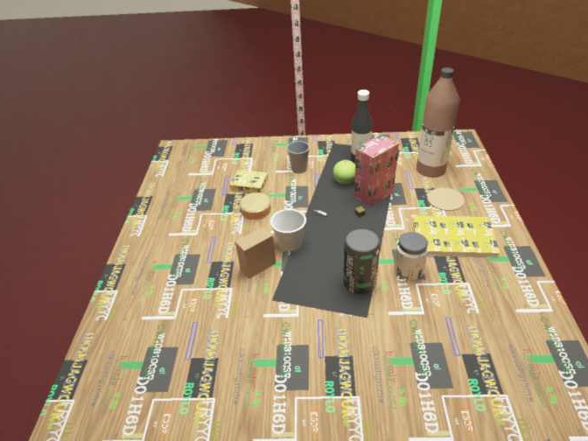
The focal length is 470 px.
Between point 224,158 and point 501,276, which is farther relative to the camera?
point 224,158

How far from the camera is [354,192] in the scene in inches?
51.98

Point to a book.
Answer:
(458, 235)

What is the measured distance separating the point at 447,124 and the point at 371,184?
10.52 inches

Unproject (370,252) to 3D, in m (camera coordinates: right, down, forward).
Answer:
(0.160, 0.067, 0.978)

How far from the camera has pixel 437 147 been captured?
1313 mm

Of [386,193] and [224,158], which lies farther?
[224,158]

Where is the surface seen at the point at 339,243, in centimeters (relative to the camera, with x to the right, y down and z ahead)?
(11.7, 5.9, 119.3)

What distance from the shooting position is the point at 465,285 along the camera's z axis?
106.9 cm

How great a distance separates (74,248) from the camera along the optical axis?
7.930 feet

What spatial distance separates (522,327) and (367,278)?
1.103 feet

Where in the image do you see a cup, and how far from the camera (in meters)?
(288, 224), 1.207 meters

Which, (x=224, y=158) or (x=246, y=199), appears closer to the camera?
(x=246, y=199)

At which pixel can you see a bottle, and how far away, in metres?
[437,126], 1.271 metres

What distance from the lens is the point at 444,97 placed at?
48.20 inches

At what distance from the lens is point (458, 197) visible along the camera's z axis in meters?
1.301

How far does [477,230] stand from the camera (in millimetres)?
1179

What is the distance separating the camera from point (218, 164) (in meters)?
1.494

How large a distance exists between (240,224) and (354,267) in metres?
0.394

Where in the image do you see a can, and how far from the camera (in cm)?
(255, 206), 127.2 cm

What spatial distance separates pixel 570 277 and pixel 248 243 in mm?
1693
